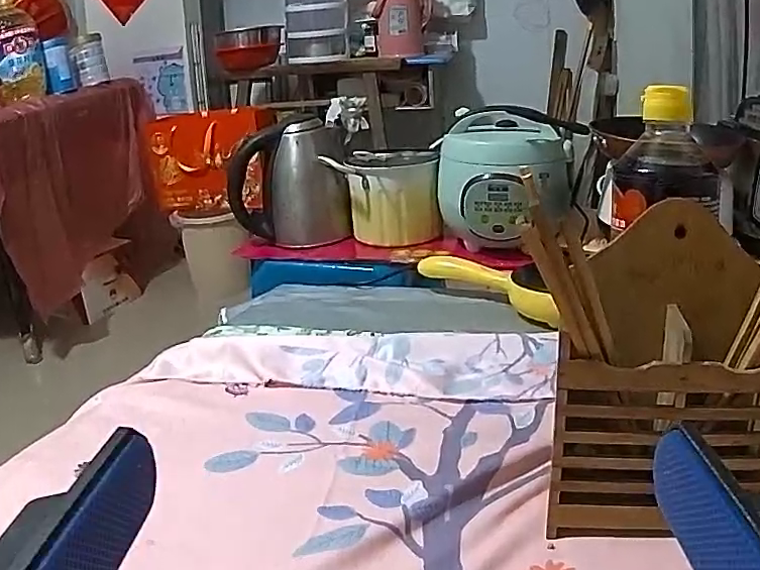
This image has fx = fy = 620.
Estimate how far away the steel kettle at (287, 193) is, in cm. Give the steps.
Actual size ~ 21.2 cm
Endpoints: (278, 126), (295, 247)
Size in pixels = sqrt((295 - 278)**2 + (247 - 126)**2) = 122 px
Depth = focal length * actual size / size in pixels = 620 * 21.2 / 122 = 107.7 cm
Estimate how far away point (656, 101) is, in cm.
36.5
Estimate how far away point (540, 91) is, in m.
2.376
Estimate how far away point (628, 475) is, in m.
0.331
